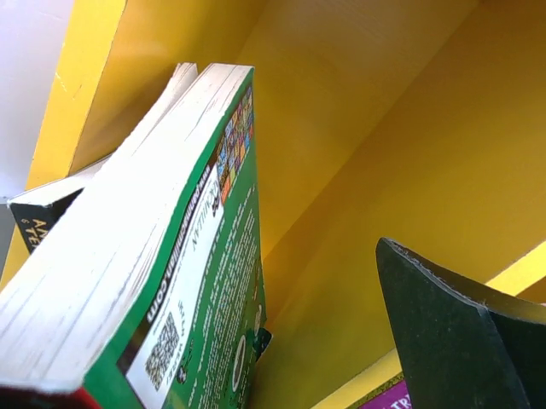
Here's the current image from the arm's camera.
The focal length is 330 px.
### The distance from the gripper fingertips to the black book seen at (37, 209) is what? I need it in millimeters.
91mm

